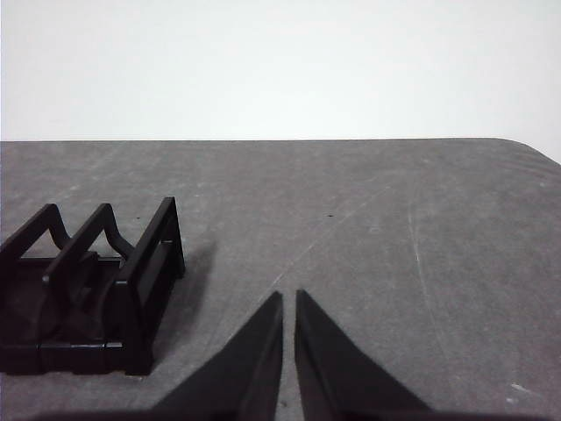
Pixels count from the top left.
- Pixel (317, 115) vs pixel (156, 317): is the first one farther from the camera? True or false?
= True.
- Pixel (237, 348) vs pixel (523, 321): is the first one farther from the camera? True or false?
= False.
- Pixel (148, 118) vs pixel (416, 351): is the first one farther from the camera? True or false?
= True.
